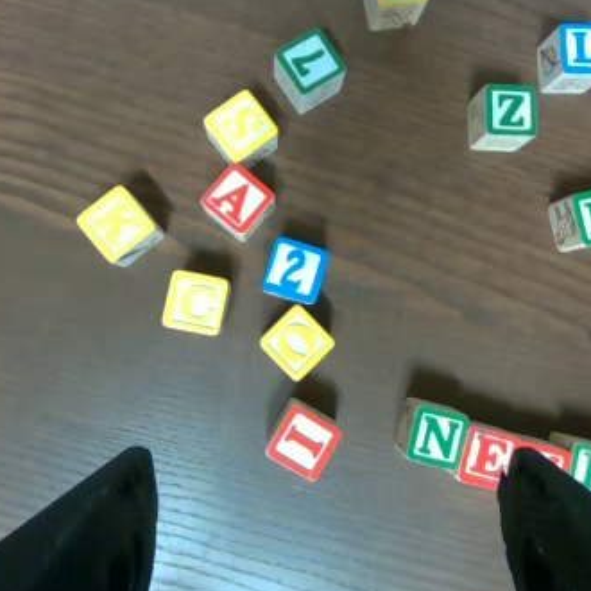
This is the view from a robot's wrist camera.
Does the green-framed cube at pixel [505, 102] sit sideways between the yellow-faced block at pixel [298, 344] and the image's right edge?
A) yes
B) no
A) yes

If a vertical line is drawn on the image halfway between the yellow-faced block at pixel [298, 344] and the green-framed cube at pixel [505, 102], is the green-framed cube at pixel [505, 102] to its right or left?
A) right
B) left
A) right

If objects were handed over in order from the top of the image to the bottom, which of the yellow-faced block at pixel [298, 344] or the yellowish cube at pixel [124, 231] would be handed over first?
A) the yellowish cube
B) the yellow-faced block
A) the yellowish cube

